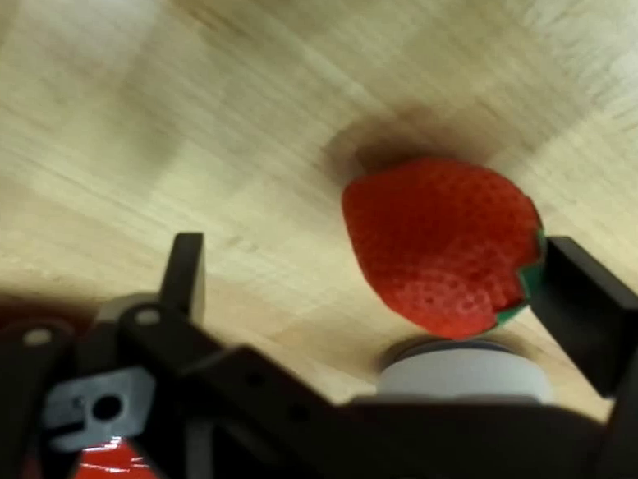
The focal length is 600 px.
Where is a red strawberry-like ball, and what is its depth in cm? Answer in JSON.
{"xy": [443, 249], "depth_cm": 13.6}
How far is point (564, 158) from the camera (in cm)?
15.6
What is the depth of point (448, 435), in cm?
8.7
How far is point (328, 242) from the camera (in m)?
0.196
